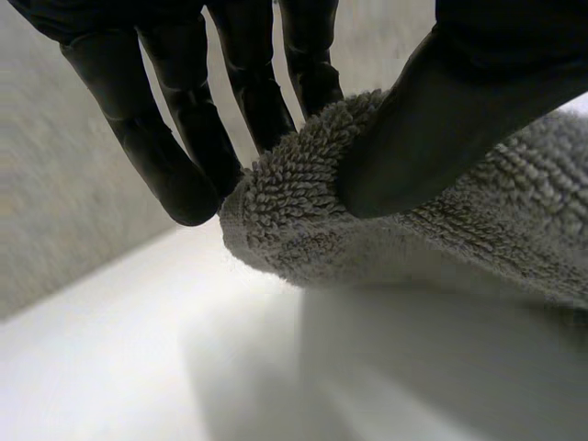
Can you tell how far the spot at pixel (217, 96) is from the camera (inches)? Answer in JSON.
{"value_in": 23.2}
Can you tell how far the spot at pixel (347, 57) is from the camera (inches)? Answer in JSON.
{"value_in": 26.7}
Can you tell how far the spot at pixel (35, 163) is from the camera (inches)? Answer in JSON.
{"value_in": 19.7}
Can you tell how far the spot at pixel (50, 243) is from the camera (inches)? Answer in JSON.
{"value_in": 20.8}
Can you tell how far the spot at pixel (68, 321) is from the camera (inches)? Answer in JSON.
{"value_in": 16.8}
Can you tell how far the spot at pixel (37, 307) is from the camera (inches)? Answer in JSON.
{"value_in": 20.6}
please estimate depth for the spot at pixel (73, 162)
I need it in inches. Answer in JSON.
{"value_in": 20.4}
